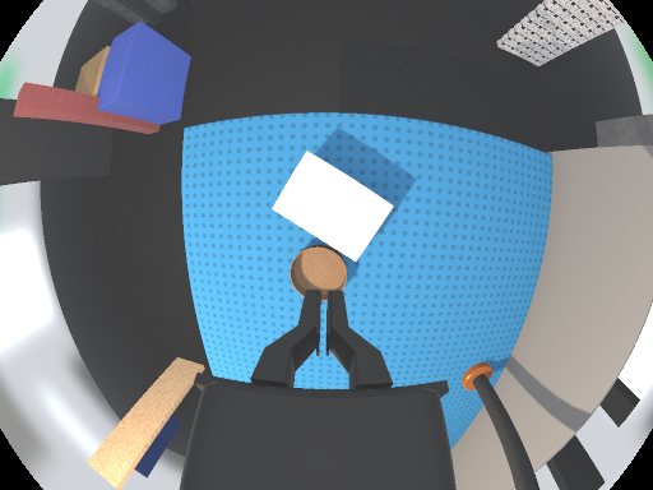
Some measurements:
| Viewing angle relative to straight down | 14 degrees |
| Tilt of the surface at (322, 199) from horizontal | 0 degrees |
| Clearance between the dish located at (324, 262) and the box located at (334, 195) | 0.5 inches |
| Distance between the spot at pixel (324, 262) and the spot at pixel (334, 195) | 5.2 inches |
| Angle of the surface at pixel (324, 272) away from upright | 90 degrees |
